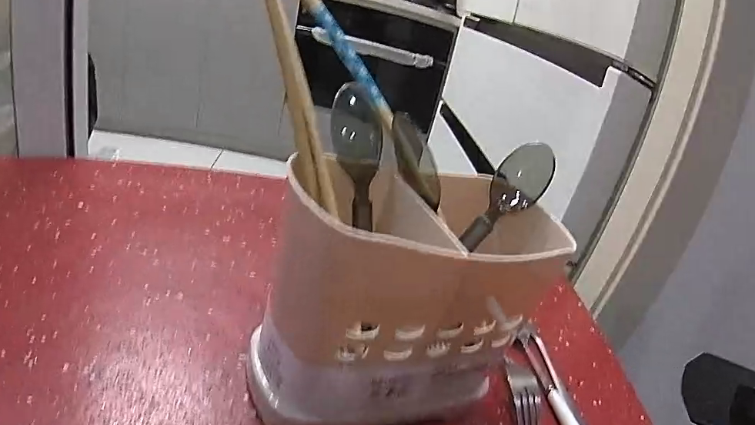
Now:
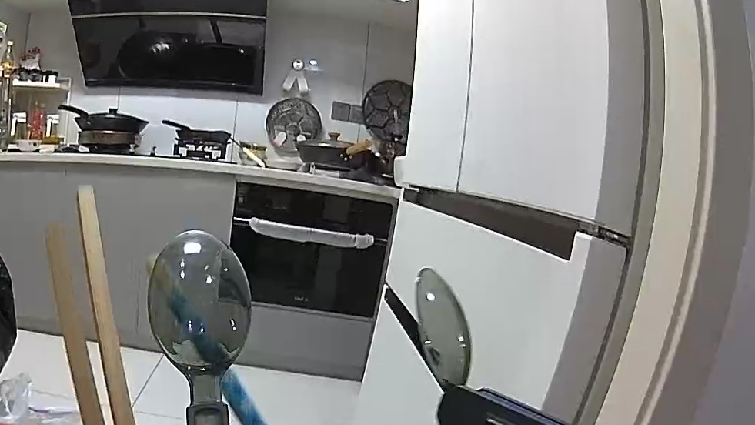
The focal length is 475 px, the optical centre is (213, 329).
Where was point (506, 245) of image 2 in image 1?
[550, 69]
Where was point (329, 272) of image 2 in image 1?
[388, 85]
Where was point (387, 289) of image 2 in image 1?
[443, 104]
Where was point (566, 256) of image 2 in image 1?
[599, 83]
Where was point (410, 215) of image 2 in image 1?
[469, 39]
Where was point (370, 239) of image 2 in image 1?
[429, 60]
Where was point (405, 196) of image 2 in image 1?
[465, 24]
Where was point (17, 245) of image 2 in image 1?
hidden
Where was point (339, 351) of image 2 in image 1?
hidden
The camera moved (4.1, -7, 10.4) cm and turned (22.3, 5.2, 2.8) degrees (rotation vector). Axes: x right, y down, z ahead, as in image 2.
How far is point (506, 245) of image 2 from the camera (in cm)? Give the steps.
In image 1: (550, 69)
Lens distortion: too large to triangulate
Depth ≈ 55.3 cm
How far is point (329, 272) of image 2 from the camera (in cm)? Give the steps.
In image 1: (388, 85)
Lens distortion: too large to triangulate
Depth ≈ 173.7 cm
